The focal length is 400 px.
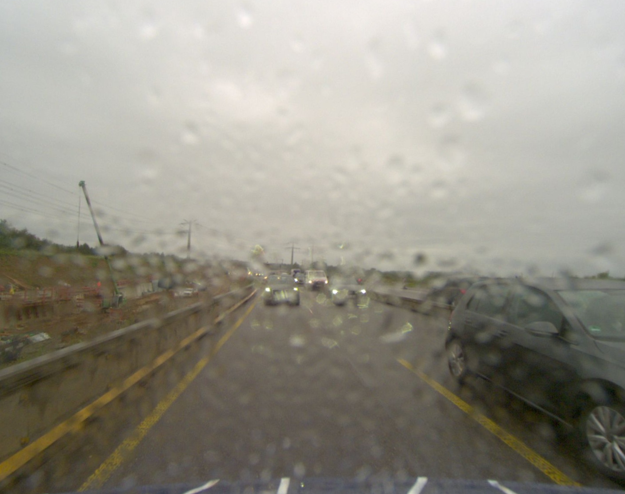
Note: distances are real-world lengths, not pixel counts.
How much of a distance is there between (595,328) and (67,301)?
61720 mm

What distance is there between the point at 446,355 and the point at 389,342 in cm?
389

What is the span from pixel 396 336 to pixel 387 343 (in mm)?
977

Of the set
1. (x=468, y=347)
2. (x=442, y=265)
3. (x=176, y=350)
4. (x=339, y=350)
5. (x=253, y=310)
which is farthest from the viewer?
(x=442, y=265)

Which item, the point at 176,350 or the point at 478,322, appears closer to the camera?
the point at 478,322

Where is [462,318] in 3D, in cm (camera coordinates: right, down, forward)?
(214, 104, 594)

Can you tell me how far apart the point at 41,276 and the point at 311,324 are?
63033 millimetres

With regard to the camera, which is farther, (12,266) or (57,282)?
(57,282)

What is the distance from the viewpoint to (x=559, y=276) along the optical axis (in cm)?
3742

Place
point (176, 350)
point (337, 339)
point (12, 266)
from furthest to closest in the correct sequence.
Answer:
point (12, 266) > point (337, 339) > point (176, 350)

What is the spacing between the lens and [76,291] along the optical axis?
54.8 metres

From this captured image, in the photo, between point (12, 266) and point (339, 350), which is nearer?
point (339, 350)

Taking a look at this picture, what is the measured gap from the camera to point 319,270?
126ft

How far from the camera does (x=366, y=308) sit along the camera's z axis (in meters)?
18.6

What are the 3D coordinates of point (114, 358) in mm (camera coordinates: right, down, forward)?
(-2319, 1297, 4489)

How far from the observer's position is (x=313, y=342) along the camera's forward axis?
31.7 ft

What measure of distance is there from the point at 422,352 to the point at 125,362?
5761 millimetres

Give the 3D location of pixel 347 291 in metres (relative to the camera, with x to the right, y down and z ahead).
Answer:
(1.63, 2.17, 19.69)

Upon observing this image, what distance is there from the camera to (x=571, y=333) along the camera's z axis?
4.93m

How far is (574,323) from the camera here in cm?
498

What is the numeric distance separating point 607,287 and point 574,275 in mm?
5496

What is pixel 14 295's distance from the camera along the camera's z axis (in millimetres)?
43599

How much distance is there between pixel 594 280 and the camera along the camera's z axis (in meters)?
29.7
